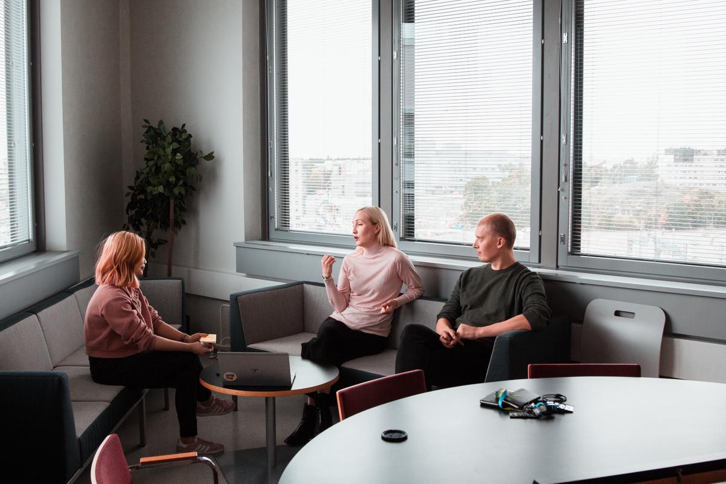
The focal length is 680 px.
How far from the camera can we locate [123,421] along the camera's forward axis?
4168 millimetres

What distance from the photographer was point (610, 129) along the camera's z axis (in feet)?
13.0

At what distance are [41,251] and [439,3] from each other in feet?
11.1

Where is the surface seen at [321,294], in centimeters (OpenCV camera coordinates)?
(-30, 38, 487)

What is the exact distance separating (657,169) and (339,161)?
92.8 inches

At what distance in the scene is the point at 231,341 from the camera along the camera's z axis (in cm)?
462

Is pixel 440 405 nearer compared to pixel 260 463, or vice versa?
pixel 440 405

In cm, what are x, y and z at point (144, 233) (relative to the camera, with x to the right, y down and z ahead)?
(-191, -7, 598)

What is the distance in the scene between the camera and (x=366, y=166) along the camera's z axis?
513 centimetres

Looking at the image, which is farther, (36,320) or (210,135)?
(210,135)

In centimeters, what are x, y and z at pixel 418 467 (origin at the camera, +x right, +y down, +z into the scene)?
(15, 59, 178)

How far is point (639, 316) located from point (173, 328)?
8.67ft

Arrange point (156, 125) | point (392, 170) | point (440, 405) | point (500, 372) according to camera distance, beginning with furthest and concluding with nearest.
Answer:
point (156, 125)
point (392, 170)
point (500, 372)
point (440, 405)

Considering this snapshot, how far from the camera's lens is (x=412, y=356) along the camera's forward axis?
3.72 m

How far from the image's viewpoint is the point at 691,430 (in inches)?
79.8

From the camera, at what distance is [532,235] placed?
4.29 metres

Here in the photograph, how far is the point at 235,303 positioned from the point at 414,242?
134 centimetres

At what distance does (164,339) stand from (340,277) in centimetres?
125

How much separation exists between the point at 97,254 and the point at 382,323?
2583mm

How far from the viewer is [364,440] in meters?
1.97

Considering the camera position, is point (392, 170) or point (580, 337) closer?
point (580, 337)

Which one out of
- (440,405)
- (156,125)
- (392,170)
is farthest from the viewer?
(156,125)

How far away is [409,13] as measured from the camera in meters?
4.82
